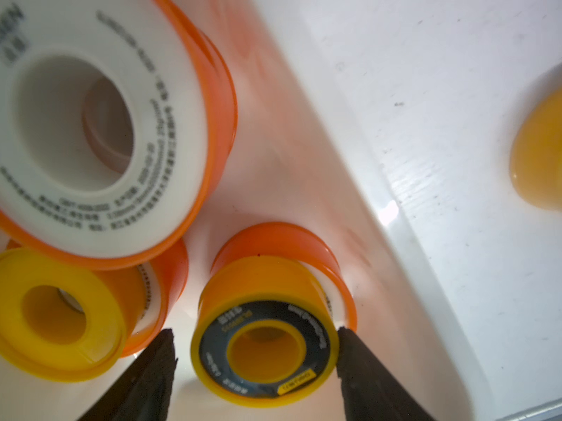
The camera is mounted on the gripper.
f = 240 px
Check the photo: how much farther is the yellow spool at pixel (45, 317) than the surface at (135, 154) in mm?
Roughly 31 mm.
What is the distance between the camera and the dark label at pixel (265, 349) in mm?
Roughly 95 mm.
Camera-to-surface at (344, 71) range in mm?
Roughly 101 mm.
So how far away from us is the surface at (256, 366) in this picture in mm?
Roughly 92 mm.
